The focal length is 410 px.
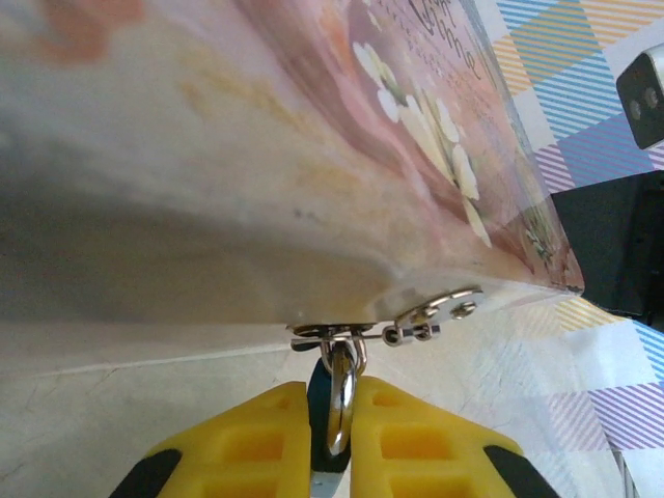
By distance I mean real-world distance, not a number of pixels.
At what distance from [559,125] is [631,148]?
0.306 ft

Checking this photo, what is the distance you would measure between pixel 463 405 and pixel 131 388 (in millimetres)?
195

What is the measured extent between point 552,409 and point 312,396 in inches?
14.97

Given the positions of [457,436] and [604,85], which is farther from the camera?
[604,85]

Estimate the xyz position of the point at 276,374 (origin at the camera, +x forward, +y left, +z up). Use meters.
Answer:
(0.135, 0.016, -0.041)

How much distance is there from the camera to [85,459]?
0.086 m

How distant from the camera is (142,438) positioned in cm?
9.7

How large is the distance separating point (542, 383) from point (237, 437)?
38.3cm

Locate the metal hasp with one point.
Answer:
[423, 316]

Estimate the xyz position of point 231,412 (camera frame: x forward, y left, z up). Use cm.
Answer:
(7.4, 1.7, -3.0)

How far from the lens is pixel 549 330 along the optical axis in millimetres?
469

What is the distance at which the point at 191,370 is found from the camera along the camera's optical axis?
112 mm

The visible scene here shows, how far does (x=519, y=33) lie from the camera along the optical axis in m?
0.588

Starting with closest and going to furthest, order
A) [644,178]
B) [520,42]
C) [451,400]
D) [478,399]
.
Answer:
[644,178] < [451,400] < [478,399] < [520,42]

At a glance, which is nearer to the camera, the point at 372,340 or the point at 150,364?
the point at 150,364

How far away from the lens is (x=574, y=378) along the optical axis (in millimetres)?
490

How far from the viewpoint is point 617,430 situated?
567 millimetres

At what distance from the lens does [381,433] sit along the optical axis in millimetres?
68

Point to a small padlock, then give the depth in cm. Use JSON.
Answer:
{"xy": [341, 371], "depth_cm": 7.6}
